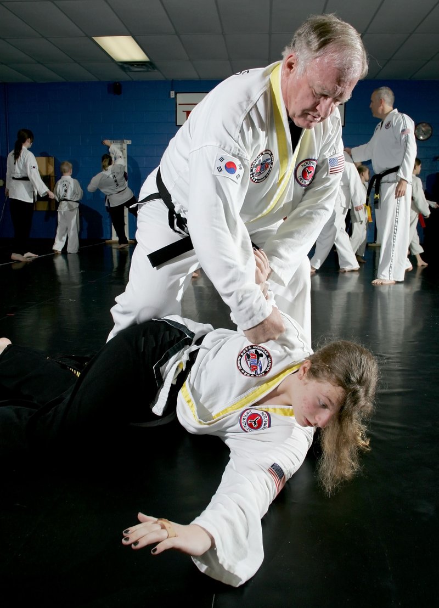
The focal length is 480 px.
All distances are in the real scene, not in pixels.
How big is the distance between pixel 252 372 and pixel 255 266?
312mm

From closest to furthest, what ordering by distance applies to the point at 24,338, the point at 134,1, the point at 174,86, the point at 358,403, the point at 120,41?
the point at 358,403
the point at 24,338
the point at 134,1
the point at 120,41
the point at 174,86

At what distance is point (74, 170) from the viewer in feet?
34.7

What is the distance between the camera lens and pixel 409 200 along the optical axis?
5.11 meters

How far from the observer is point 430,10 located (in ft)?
20.9

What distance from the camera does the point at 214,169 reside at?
1.29m

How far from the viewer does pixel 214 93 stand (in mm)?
1420

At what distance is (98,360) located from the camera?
62.9 inches

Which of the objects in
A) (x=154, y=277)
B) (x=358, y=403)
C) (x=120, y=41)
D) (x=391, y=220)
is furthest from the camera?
(x=120, y=41)

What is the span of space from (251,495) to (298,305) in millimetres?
857

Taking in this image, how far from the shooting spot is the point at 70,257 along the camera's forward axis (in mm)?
7449

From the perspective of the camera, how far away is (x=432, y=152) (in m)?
9.95

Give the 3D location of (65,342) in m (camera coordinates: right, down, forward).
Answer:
(-0.88, 0.22, 2.76)

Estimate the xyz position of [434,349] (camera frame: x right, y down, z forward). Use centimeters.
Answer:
(123, 26, 277)

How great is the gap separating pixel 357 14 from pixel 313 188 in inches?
239

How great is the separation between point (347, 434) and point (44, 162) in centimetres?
1048

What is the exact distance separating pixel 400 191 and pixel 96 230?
7.47m

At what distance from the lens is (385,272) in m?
5.14

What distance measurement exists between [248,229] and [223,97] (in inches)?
20.5

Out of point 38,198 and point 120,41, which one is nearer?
point 120,41

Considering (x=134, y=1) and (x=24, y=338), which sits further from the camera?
(x=134, y=1)

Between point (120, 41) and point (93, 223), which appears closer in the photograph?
point (120, 41)

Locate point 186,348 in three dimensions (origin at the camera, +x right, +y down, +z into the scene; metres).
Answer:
(-0.11, 0.15, 1.66)
